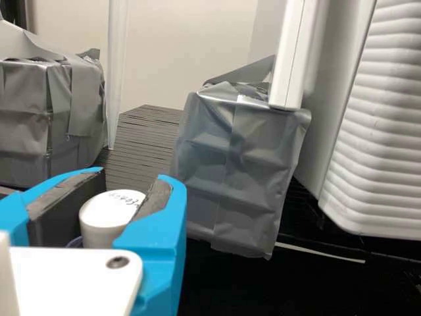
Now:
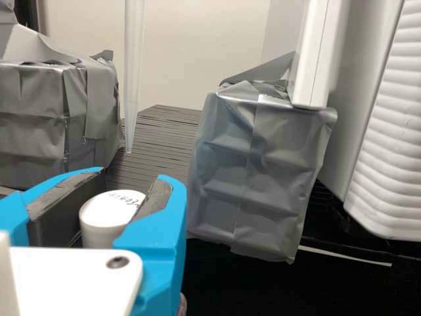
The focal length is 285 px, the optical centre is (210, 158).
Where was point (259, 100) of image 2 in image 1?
[238, 100]
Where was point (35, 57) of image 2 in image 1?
[20, 54]
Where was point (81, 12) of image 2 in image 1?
[71, 10]
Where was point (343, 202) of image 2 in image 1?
[317, 200]
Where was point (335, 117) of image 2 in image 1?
[309, 118]
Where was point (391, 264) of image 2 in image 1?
[364, 261]
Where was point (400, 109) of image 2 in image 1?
[368, 111]
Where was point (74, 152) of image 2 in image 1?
[57, 148]
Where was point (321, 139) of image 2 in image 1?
[297, 139]
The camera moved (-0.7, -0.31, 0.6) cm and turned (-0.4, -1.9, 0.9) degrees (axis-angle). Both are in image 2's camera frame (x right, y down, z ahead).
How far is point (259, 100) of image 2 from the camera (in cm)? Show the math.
In image 1: (238, 100)
Lens distortion: small
Without the rotation = (238, 100) rotated by (0.4, 1.9, -0.9) degrees = (247, 97)
Shift in x = 247 - 259 = -12 px
Pixels from centre = 247 - 210 = 37 px
Depth = (focal length * move right - pixels from centre * move ahead) / shift = (285 * (-0.7) - 37 * 0.6) / (-12) = (-199.5 - 22.2) / (-12) = -221.7 / (-12) = 18.5 cm
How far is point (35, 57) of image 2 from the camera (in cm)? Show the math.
In image 1: (20, 54)
Lens distortion: small
Without the rotation = (20, 54) rotated by (0.4, 1.9, -0.9) degrees = (31, 57)
Shift in x = 31 - 35 = -4 px, too small to triangulate
Estimated depth ≈ 27.8 cm
